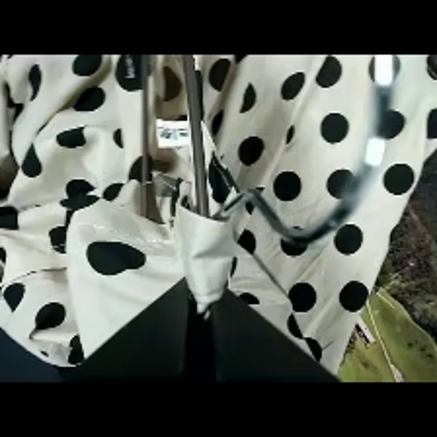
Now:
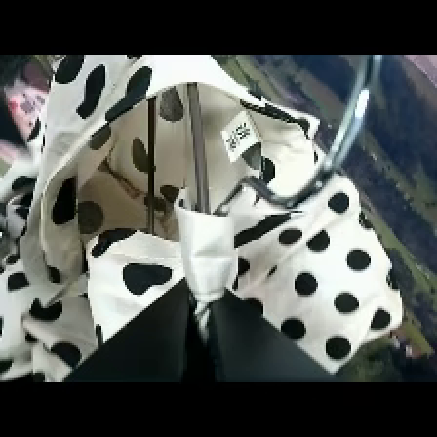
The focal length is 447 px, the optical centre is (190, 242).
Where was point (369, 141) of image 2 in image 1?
out of view
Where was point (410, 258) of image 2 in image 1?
out of view
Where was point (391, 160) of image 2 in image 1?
out of view
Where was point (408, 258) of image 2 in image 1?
out of view
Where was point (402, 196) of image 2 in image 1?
out of view
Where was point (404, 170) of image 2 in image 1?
out of view
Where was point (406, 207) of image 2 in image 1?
out of view
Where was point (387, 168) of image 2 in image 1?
out of view
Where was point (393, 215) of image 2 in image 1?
out of view
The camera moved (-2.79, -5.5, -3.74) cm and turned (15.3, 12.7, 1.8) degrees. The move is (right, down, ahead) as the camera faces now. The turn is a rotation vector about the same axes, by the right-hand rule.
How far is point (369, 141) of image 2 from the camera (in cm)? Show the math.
Same point in image 1: out of view, so can't triangulate
Depth ≈ 53.7 cm
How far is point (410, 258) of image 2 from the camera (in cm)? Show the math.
Same point in image 1: out of view, so can't triangulate
Depth ≈ 51.2 cm
